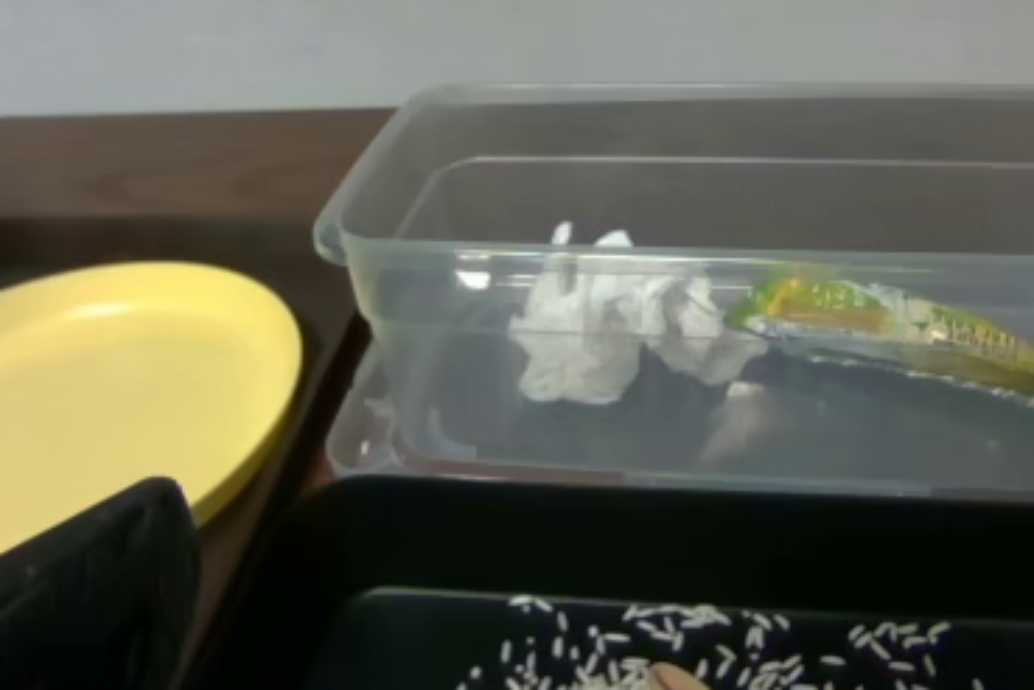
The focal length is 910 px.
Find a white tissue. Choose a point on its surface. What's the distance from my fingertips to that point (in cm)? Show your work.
Where the fingertips would meet: pixel (623, 557), depth ≈ 9.5 cm
White tissue: pixel (592, 315), depth ≈ 28.6 cm
Ahead = object depth - fingertip depth = 28.6 - 9.5 = 19.1 cm
Right of the fingertips ≈ -1.0 cm
Down from the fingertips ≈ -0.6 cm
Straight-line distance = √(ahead² + right² + down²) = √(19.1² + (-1.0)² + (-0.6)²) = 19.1 cm
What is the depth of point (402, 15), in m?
0.589
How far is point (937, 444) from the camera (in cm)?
30.7
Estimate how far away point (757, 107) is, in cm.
37.3
